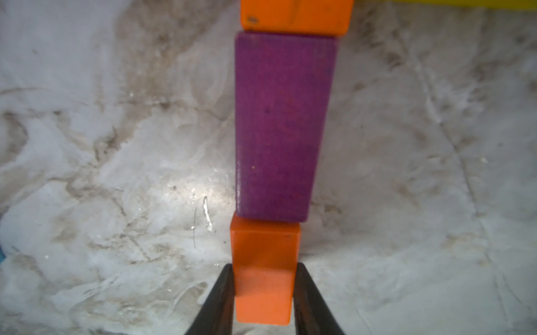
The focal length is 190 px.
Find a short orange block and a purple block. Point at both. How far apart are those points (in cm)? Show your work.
Short orange block: pixel (265, 242), depth: about 7.8 cm
Purple block: pixel (284, 65), depth: about 5.3 cm
Gap across the image: about 5.6 cm
Depth gap = 7.8 - 5.3 = 2.5 cm
Total distance = sqrt(gap across the image^2 + depth gap^2) = sqrt(5.6^2 + 2.5^2) = 6.1 cm
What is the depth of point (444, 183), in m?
0.079
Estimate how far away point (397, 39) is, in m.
0.061
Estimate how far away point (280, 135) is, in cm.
6.1
